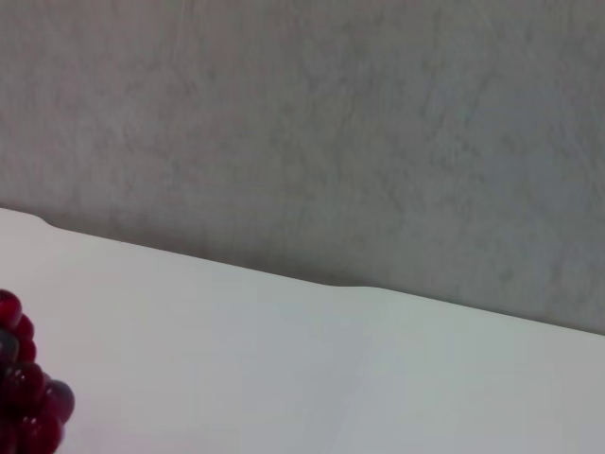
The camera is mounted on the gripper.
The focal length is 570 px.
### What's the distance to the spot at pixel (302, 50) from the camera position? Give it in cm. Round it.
55cm.

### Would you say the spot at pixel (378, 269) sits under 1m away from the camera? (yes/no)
Yes.

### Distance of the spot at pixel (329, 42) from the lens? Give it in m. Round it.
0.54m.

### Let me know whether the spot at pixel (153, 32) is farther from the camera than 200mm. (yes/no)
Yes.

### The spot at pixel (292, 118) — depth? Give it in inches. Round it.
22in.

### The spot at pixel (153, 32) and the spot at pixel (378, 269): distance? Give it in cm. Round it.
33cm.

